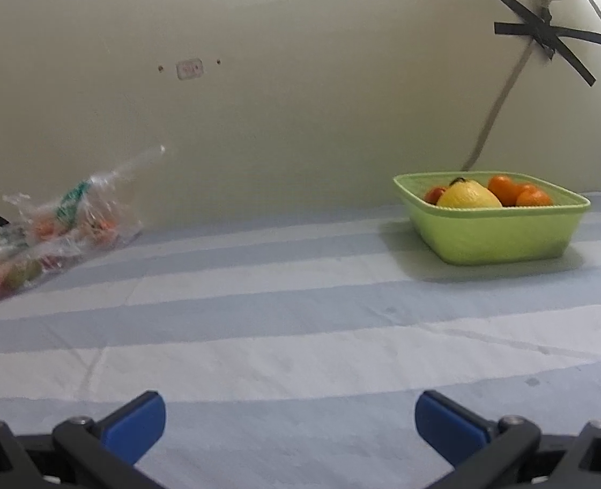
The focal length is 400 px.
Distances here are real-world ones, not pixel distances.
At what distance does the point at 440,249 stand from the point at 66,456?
329 millimetres

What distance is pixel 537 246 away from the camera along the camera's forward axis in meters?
0.320

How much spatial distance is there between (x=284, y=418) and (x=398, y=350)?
0.283 feet

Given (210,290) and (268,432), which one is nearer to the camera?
(268,432)

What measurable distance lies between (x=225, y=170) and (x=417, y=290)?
33.6cm

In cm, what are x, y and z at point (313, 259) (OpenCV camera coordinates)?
(1.2, 1.4, 38.6)

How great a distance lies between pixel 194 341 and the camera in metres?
0.274

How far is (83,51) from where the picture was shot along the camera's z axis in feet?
1.524

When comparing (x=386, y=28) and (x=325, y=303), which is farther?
(x=386, y=28)

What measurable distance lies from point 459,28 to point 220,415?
0.551 metres

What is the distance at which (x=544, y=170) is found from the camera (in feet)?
1.783

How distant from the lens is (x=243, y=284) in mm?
355

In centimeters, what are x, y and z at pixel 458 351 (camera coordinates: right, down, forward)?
(9.9, 6.4, 22.9)

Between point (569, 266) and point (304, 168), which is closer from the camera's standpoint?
point (569, 266)

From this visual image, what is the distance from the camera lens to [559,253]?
331mm

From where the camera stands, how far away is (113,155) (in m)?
0.524

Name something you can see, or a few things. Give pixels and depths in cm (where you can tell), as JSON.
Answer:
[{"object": "light green basket", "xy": [495, 242], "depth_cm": 31.7}, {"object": "yellow fruit", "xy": [468, 196], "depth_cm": 33.4}, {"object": "taped cord", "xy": [549, 35]}]

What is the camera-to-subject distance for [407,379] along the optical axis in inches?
8.42
